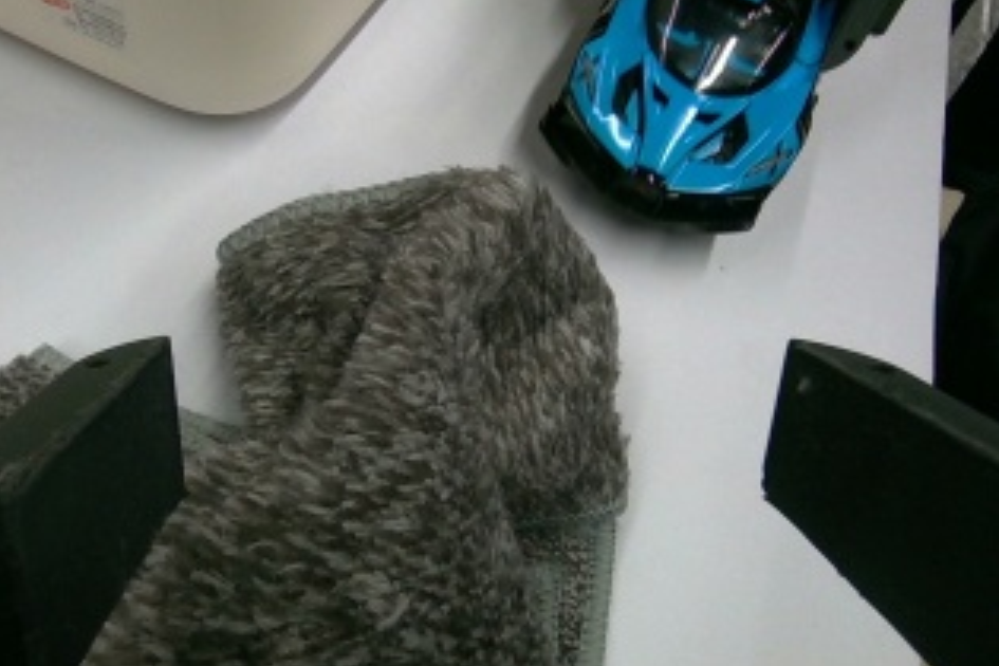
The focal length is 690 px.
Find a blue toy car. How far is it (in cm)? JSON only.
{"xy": [677, 122], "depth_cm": 18.7}
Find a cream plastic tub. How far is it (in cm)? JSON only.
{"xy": [204, 23], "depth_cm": 16.6}
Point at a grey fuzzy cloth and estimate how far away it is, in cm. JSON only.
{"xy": [375, 569], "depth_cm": 9.3}
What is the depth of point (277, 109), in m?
0.215
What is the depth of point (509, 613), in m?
0.106
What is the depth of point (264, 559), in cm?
9.1
